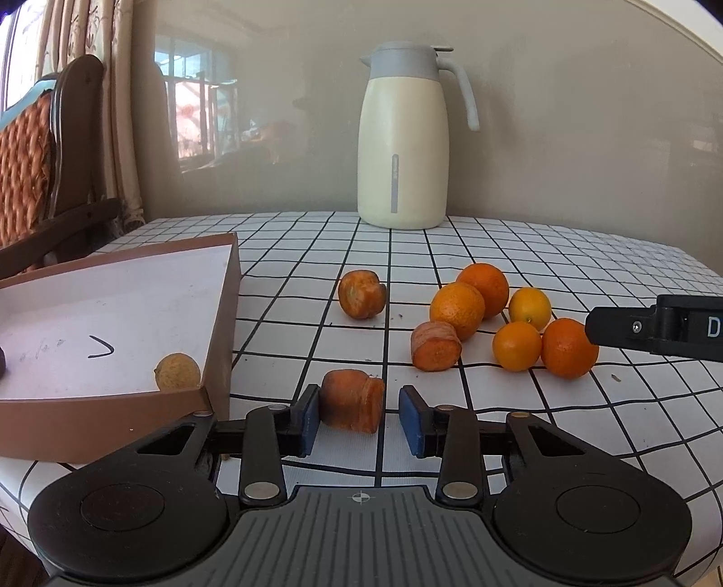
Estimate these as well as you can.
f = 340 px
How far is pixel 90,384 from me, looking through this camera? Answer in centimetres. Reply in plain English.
The distance from the camera to pixel 90,384 is 16.9 centimetres.
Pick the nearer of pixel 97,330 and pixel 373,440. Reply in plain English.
Comparing pixel 97,330 with pixel 373,440, the nearer to the camera is pixel 373,440.
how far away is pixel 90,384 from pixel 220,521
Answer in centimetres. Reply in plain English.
The real-world distance between pixel 220,521 and pixel 90,384 is approximately 19.7 centimetres.
